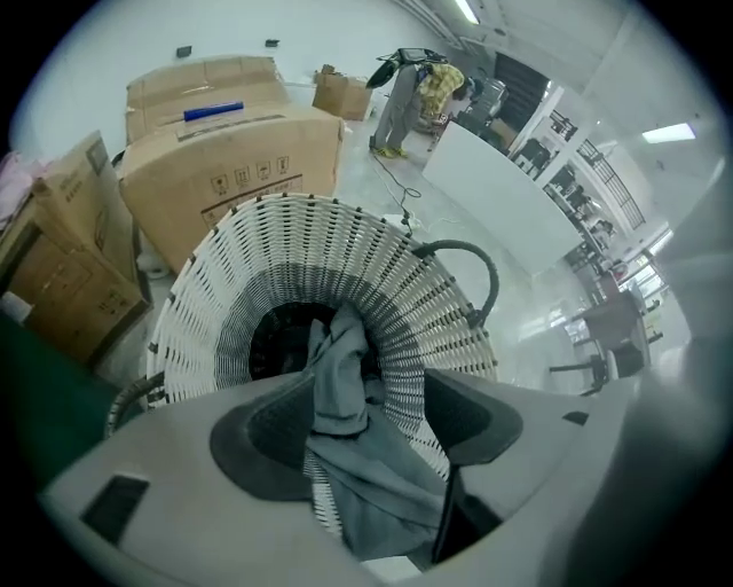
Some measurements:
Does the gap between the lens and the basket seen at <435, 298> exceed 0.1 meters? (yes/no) Yes.
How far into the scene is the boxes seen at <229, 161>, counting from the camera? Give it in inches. Around 10.0 inches.
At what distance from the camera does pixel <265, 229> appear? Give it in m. It's roughly 0.246 meters from the lens.
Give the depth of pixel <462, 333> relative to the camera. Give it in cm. It's roughly 23.1 centimeters from the lens.
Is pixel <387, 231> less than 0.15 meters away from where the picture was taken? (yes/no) No.
